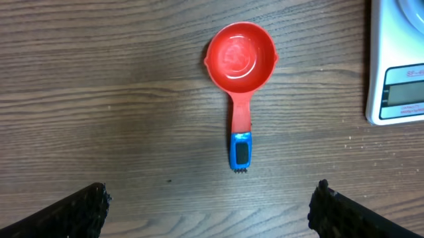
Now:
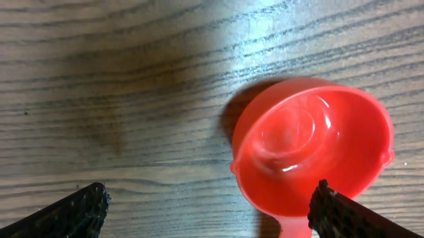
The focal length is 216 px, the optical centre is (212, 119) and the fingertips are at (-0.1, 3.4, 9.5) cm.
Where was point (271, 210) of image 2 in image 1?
[227, 89]
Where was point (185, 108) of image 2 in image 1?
[183, 48]
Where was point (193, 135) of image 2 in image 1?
[189, 62]
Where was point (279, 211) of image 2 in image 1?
[232, 90]
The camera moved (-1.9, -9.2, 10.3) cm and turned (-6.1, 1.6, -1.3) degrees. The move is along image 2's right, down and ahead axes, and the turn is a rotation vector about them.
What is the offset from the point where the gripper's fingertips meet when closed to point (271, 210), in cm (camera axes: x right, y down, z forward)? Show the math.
Match in image 1: (227, 89)
Lens distortion: small
Without the rotation = (227, 89) rotated by (6.1, -1.6, 1.3) degrees = (222, 65)
Parallax in y = 65 - 210 = -145 px
Pixels from centre = 65 - 119 = -54 px
Depth = (focal length · move down - pixels from centre · move ahead) / parallax = (216 · (-9.2) - (-54) · 10.3) / (-145) = (-1987.2 - (-556.2)) / (-145) = -1431 / (-145) = 9.9 cm
Right of the camera = (x - centre x) · depth / focal length = (271 - 212) · 9.9 / 216 = 2.7 cm
Down from the camera = (y - centre y) · depth / focal length = (210 - 119) · 9.9 / 216 = 4.2 cm
From the fingertips = (right, down, depth) - fingertips = (2.7, 4.2, 9.9) - (-0.1, 3.4, 9.5) = (2.8, 0.8, 0.4) cm
Between the fingers? maybe
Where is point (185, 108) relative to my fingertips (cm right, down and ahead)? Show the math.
Match in image 1: (183, 48)
Lens distortion: small
Without the rotation = (183, 48) rotated by (6.1, -1.6, 1.3) degrees = (177, 20)
Parallax in y = 20 - 108 = -88 px
Pixels from centre = 20 - 119 = -99 px
Depth = (focal length · move down - pixels from centre · move ahead) / parallax = (216 · (-9.2) - (-99) · 10.3) / (-88) = (-1987.2 - (-1019.7)) / (-88) = -967.5 / (-88) = 11.0 cm
Right of the camera = (x - centre x) · depth / focal length = (185 - 212) · 11.0 / 216 = -1.4 cm
Down from the camera = (y - centre y) · depth / focal length = (108 - 119) · 11.0 / 216 = -0.6 cm
From the fingertips = (right, down, depth) - fingertips = (-1.4, -0.6, 11.0) - (-0.1, 3.4, 9.5) = (-1.3, -4.0, 1.5) cm
Between the fingers? no
